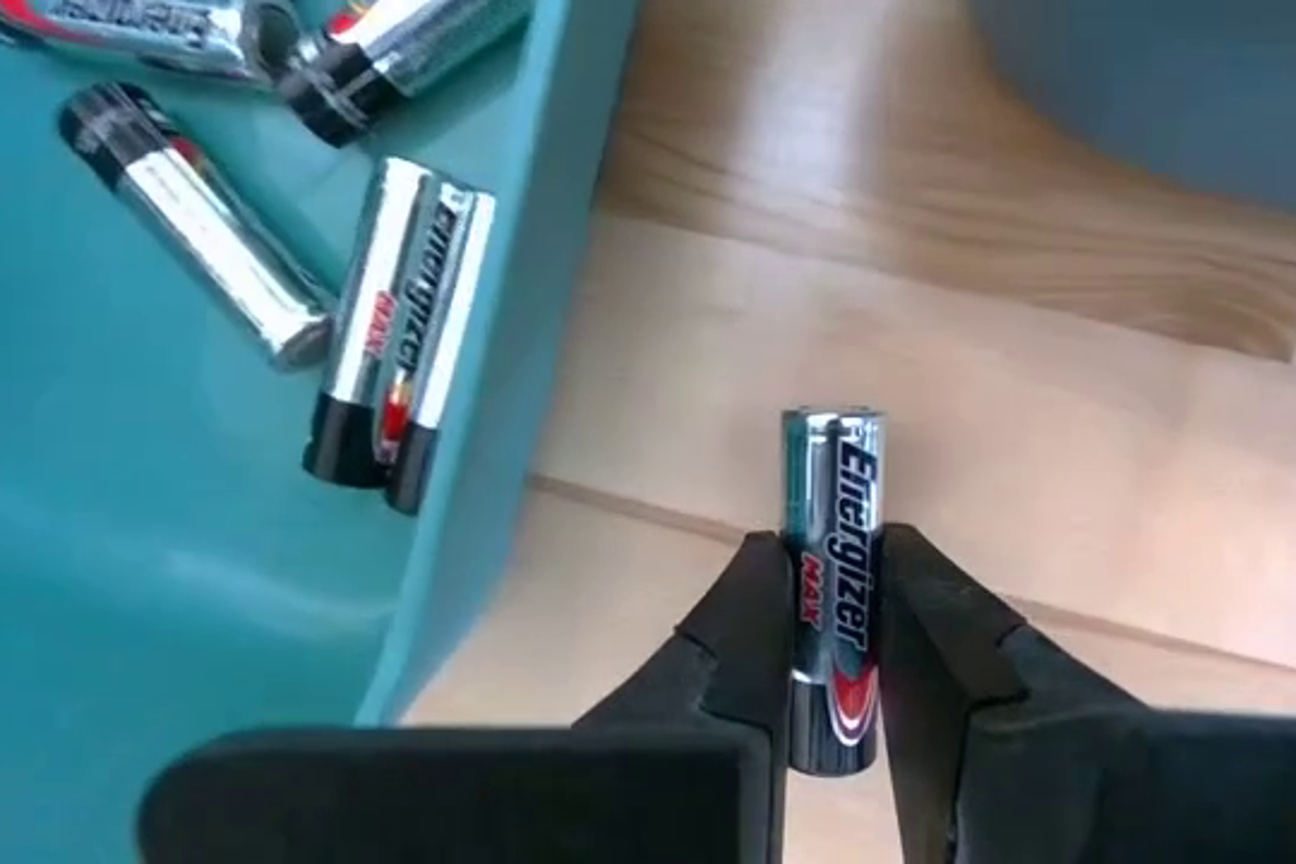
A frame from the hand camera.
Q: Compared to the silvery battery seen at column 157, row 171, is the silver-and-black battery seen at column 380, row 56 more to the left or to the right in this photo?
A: right
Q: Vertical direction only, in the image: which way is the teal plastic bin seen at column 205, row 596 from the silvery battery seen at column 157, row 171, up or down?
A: down
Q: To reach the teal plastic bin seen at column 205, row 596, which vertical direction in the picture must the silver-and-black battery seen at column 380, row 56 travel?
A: down
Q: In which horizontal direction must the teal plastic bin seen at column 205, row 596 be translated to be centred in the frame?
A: right
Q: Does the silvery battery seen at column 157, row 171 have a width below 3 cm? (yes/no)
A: yes
